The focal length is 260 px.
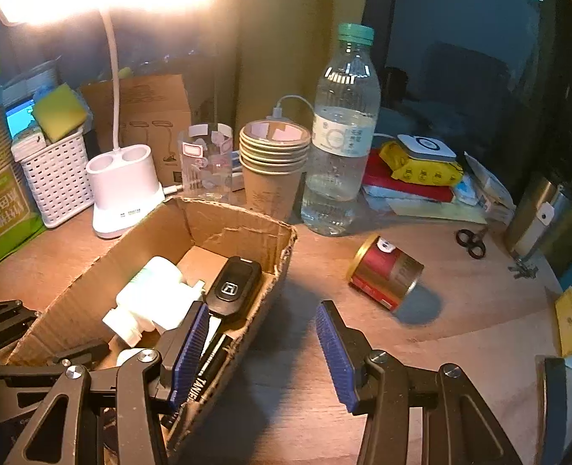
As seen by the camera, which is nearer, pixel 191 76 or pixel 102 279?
pixel 102 279

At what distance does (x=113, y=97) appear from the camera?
0.765 feet

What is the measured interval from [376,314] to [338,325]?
161 mm

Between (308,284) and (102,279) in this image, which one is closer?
(102,279)

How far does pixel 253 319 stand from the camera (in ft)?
0.49

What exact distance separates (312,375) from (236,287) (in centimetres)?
9.9

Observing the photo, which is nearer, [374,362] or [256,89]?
[374,362]

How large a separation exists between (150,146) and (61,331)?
25.9 cm

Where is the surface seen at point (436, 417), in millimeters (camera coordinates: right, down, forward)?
(48, 56, 54)

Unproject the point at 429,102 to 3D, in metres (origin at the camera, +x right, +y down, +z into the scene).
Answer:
(0.314, -0.278, 0.445)

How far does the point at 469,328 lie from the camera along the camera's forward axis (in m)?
0.23

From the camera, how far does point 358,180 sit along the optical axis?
0.875 feet

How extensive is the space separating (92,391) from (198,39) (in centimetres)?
41.2

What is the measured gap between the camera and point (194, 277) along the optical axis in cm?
23.9

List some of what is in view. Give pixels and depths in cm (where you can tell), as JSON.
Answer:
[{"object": "water bottle", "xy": [344, 131]}, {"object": "black car key fob", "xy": [232, 288], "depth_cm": 21.3}]

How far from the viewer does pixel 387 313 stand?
0.24m

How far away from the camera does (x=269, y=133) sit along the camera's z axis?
279 millimetres

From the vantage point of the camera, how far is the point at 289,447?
14.2 cm
